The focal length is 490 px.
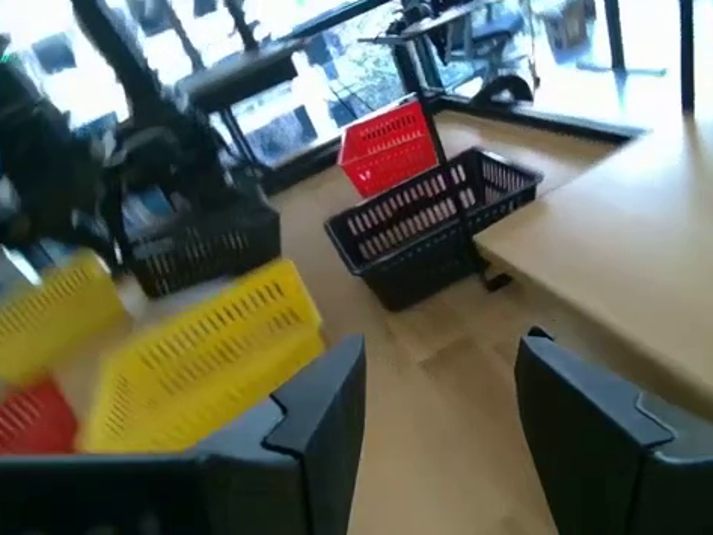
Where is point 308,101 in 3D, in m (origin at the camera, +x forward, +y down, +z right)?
(3.436, -1.149, -0.325)

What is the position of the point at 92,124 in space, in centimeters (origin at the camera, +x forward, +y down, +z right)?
(38.0, -10.7, -19.5)

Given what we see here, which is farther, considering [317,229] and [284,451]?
[317,229]

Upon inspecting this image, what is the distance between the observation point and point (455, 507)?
0.737ft

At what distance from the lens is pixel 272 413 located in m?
0.07

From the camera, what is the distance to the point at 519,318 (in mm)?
309

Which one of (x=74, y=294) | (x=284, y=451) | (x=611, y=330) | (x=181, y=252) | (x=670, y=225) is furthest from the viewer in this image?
(x=74, y=294)

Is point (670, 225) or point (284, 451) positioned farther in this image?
point (670, 225)

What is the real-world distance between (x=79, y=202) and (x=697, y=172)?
43.9 centimetres

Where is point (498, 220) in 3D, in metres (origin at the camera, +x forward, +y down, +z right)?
(0.332, -0.032, 0.098)

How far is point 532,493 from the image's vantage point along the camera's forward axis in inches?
8.44

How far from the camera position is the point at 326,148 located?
0.80 metres

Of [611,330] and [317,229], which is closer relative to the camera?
[611,330]

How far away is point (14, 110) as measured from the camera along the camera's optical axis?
357 millimetres

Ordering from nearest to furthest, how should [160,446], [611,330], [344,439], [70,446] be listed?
[344,439] → [611,330] → [160,446] → [70,446]

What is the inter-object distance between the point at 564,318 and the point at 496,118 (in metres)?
0.44

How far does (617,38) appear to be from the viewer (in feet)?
10.47

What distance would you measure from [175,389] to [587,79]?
3.60m

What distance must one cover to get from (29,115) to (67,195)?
0.197 ft

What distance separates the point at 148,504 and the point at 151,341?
0.37m

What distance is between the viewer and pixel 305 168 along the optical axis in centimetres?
76.2

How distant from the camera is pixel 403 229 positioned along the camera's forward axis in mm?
448

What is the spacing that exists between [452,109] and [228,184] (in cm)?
39.3
